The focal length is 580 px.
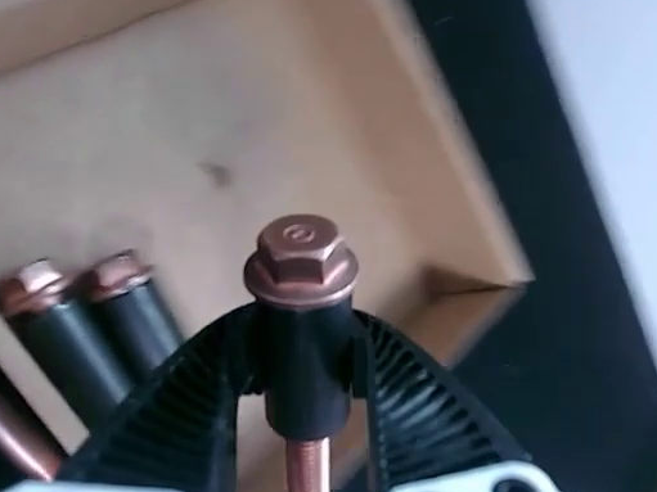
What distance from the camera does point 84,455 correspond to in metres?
0.085

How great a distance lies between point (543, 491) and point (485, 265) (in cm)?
16.2

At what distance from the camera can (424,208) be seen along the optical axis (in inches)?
9.59

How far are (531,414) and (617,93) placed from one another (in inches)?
6.92

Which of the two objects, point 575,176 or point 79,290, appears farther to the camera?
point 575,176

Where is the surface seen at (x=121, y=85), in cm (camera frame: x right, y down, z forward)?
(-6.8, -5.3, 19.2)

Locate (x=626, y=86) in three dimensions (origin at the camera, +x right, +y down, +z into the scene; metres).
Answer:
(0.159, -0.085, 0.301)

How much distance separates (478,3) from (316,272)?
0.232 meters

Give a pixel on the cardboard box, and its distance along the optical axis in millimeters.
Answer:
(181, 94), 203 millimeters

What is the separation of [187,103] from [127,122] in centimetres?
2.2

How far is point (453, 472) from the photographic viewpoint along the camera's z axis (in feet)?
0.270

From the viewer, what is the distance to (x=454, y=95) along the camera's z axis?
0.890ft

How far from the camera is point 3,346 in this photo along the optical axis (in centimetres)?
14.5

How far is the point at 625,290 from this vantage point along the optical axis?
0.324m

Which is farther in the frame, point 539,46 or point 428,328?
point 539,46

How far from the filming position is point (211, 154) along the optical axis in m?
0.206

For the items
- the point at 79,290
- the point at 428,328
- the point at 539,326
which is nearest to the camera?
the point at 79,290

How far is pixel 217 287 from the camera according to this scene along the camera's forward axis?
0.202 meters
